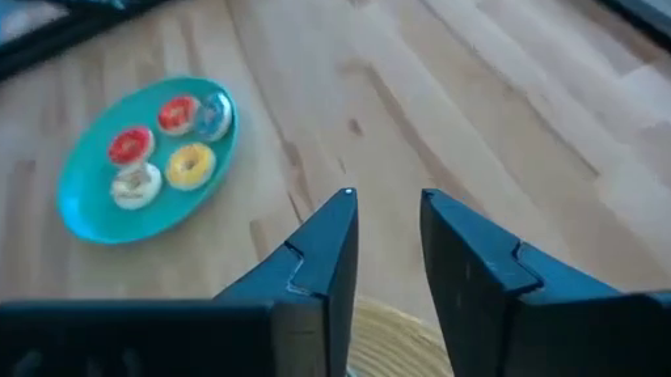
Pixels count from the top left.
<question>Say whether the arm needs to shift left or right to align with the yellow donut seen at (190, 166).</question>
<answer>Left</answer>
<question>In the approach direction, what's the distance between the fingertips and the yellow donut seen at (190, 166)?</question>
<answer>11.0 inches</answer>
